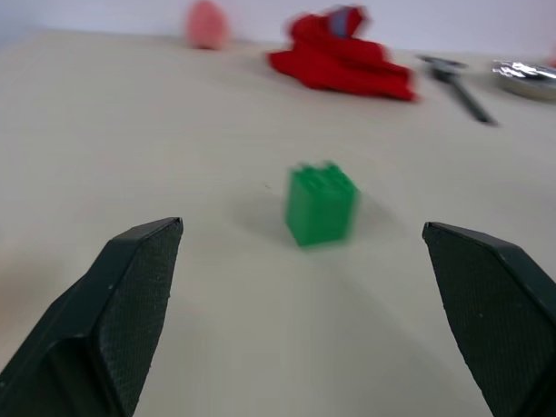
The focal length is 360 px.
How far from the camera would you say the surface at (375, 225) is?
roughly 8.8 in
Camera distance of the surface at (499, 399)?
roughly 2.7 in
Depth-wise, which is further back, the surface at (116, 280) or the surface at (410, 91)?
the surface at (410, 91)
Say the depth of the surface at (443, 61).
roughly 23.3 in
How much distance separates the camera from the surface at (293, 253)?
roughly 7.8 in
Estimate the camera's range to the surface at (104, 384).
roughly 2.4 in
